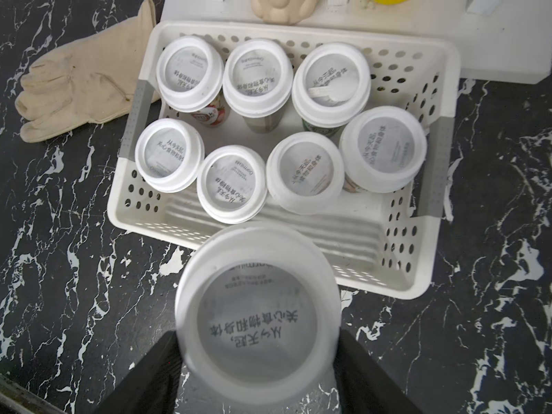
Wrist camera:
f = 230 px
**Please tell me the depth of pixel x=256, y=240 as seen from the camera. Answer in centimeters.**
The camera is 9.1 centimeters from pixel x=256, y=240.

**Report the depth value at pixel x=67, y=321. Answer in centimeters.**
29.4 centimeters, roughly.

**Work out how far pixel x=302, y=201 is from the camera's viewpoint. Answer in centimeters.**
I'd say 20.6 centimeters.

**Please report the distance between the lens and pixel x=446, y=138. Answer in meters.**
It's about 0.205 meters away.

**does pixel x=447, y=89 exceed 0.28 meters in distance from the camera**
no

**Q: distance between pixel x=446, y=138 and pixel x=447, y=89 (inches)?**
I'd say 1.6 inches.

